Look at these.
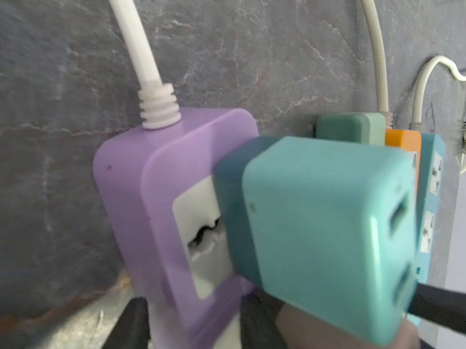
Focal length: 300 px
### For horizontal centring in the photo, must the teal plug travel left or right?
left

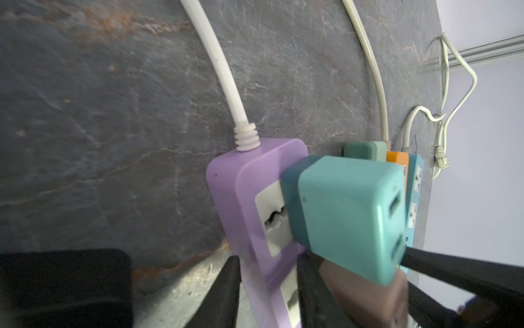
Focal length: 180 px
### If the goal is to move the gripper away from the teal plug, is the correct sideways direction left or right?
left

